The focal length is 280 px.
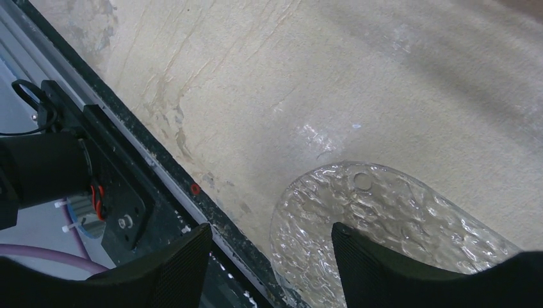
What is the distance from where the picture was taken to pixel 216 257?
0.215 metres

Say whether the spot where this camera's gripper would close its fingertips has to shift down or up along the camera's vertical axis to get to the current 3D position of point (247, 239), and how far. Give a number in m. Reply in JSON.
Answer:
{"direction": "down", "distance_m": 0.022}

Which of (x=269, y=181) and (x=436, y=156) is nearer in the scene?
(x=436, y=156)

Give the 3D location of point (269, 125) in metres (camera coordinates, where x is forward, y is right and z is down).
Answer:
(0.168, -0.004, -0.019)

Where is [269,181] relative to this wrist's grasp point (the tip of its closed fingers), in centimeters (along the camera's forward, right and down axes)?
(3.0, -0.2, -2.1)

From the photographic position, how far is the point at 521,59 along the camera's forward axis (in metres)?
0.102

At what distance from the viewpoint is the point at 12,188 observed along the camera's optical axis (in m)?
0.214

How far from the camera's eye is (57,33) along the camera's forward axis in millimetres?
287

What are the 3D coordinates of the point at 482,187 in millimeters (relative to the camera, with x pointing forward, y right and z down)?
(116, 87, 12)

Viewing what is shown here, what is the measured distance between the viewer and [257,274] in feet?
0.653

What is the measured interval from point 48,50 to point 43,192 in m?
0.178

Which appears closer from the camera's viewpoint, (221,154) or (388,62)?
(388,62)

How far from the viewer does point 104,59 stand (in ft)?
0.812

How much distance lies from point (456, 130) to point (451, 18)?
4.5 cm

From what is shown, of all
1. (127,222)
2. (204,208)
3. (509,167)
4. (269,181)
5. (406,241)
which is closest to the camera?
(509,167)

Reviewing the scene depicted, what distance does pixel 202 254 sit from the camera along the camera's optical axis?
0.123m

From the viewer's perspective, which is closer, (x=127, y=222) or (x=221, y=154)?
(x=221, y=154)

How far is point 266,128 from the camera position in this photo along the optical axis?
169mm

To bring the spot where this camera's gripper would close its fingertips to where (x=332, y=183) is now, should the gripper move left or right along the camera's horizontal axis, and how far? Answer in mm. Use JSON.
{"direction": "right", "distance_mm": 33}

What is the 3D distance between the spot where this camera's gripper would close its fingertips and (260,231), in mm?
45

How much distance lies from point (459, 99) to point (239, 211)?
0.144 meters

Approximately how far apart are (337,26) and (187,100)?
0.117 m

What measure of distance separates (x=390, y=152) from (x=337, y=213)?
4.5 cm

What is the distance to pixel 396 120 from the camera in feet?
0.423

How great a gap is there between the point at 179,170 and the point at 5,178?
0.132m

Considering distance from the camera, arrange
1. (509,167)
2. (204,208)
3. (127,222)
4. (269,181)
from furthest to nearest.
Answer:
(127,222)
(204,208)
(269,181)
(509,167)

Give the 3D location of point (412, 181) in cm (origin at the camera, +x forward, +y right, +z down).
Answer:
(13.0, 6.4, 1.1)
